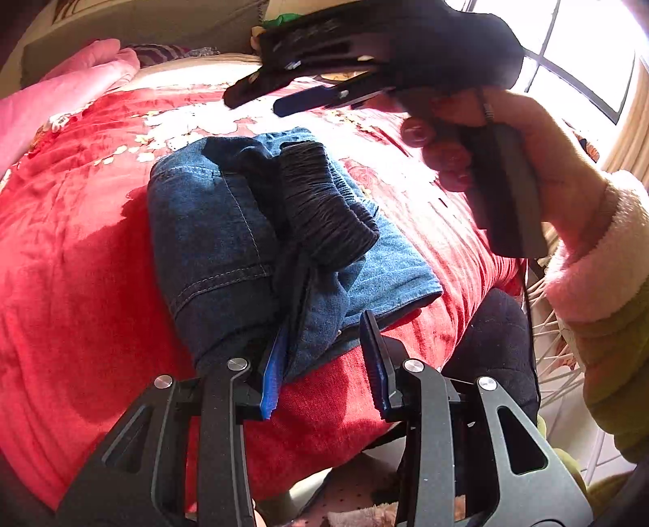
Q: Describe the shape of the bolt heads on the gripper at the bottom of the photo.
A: Round
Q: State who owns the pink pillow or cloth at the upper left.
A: Can't tell from the photo
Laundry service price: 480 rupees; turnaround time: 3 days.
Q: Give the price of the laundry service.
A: 480 rupees
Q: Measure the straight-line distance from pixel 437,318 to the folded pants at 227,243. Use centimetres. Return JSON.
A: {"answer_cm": 18}
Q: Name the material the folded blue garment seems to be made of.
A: Denim
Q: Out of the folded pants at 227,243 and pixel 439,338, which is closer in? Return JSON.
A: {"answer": "folded pants at 227,243"}
